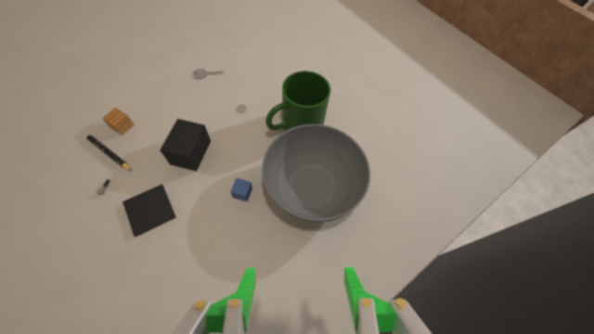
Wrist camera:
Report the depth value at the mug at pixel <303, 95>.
0.509 m

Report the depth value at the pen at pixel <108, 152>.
0.461 m

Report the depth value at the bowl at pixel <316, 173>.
0.468 m

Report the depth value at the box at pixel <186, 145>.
0.430 m

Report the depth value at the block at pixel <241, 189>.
0.426 m

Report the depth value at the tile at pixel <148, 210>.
0.423 m

